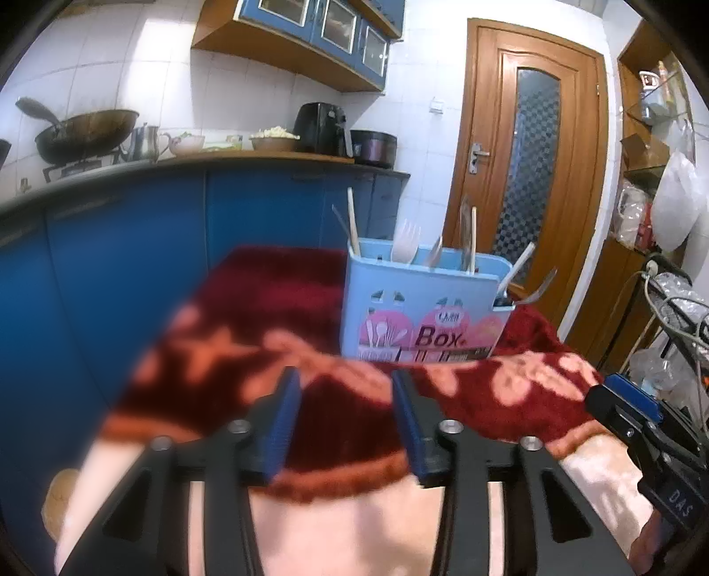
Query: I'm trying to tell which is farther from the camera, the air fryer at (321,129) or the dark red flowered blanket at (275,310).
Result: The air fryer.
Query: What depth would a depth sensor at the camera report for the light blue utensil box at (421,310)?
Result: 25.1 centimeters.
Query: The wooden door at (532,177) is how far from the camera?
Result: 111.5 centimeters.
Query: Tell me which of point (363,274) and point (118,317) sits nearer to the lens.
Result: Point (363,274).
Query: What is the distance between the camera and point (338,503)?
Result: 14.1 centimeters.
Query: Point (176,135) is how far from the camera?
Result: 75.5 centimeters.
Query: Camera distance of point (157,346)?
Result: 24.1 centimeters.
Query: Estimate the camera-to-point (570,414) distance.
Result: 20.7 centimeters.
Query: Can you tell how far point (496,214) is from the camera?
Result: 130.0 centimeters.
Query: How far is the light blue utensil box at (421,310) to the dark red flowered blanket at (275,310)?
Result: 18.3 centimeters.
